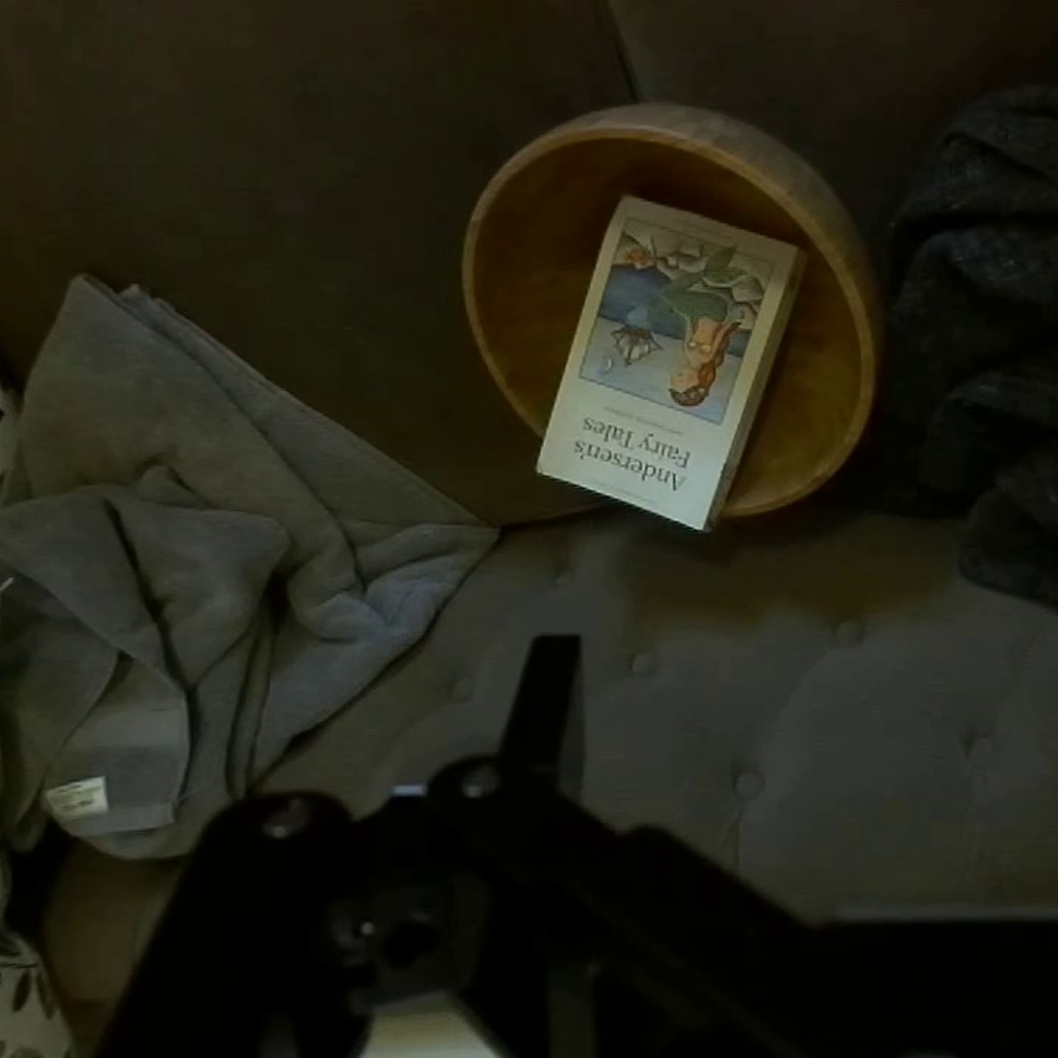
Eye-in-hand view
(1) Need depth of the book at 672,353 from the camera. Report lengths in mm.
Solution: Roughly 709 millimeters.
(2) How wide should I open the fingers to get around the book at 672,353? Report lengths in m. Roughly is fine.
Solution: About 0.13 meters.
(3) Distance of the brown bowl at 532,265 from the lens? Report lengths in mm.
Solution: The brown bowl at 532,265 sits about 723 millimeters away.
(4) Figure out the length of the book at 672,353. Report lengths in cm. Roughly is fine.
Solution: close to 19 centimeters
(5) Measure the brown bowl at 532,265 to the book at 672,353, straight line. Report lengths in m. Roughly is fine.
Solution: It's about 0.11 meters.
